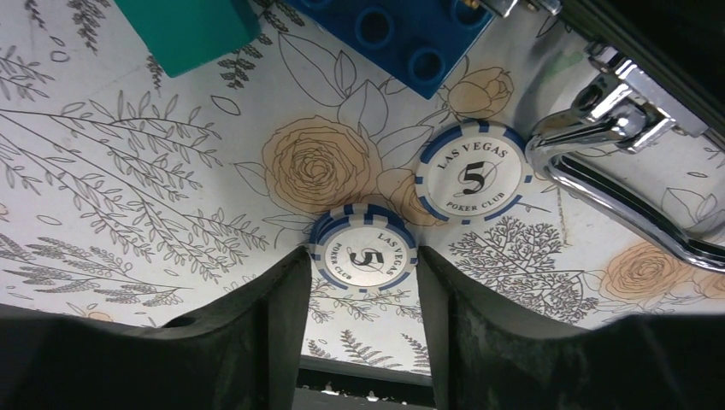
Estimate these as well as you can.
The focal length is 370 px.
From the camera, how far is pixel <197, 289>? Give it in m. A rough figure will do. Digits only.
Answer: 0.16
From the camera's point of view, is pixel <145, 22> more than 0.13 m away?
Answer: no
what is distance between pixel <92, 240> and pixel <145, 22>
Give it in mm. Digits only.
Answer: 99
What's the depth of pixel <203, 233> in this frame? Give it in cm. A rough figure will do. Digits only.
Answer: 14
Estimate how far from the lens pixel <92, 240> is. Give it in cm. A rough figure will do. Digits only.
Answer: 15
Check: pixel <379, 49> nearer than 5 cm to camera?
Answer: no
